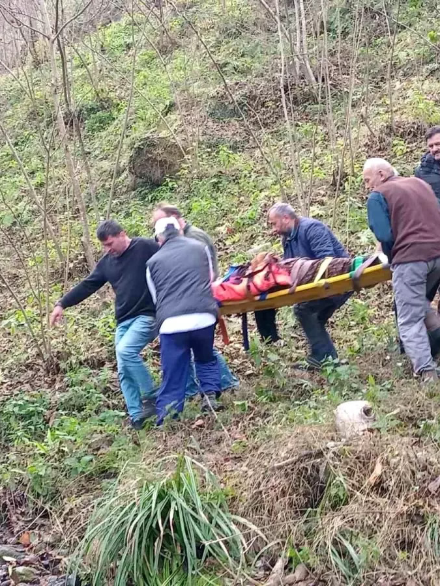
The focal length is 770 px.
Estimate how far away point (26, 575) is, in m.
5.605
